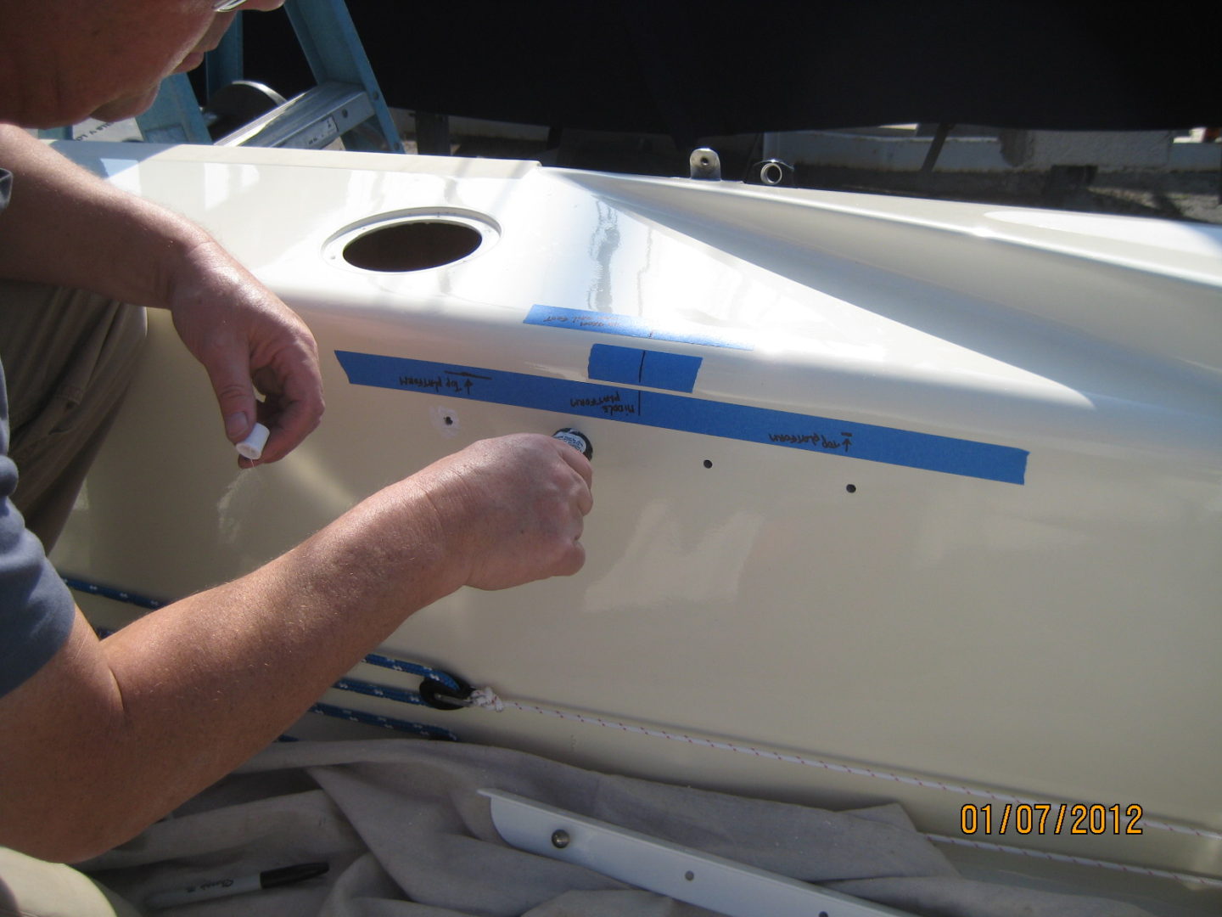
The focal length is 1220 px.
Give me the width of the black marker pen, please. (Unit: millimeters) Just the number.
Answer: 11
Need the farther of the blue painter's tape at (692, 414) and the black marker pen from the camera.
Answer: black marker pen
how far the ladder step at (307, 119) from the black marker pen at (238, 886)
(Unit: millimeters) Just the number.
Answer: 1042
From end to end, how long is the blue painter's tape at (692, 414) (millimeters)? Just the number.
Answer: 451
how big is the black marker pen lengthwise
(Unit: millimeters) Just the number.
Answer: 142
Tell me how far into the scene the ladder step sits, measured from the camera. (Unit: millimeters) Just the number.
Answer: 1609
